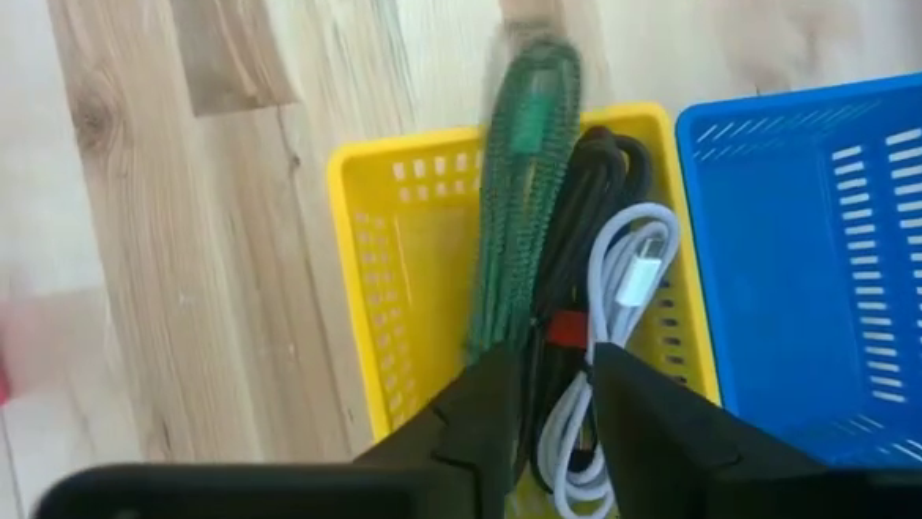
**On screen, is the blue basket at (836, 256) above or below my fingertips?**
above

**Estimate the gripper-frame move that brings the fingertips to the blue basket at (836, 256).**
right 0.144 meters, down 0.021 meters and forward 0.132 meters

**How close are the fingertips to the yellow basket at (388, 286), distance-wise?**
0.092 meters

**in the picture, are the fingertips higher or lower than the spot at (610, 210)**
lower

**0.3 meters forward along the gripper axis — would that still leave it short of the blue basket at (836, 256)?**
no

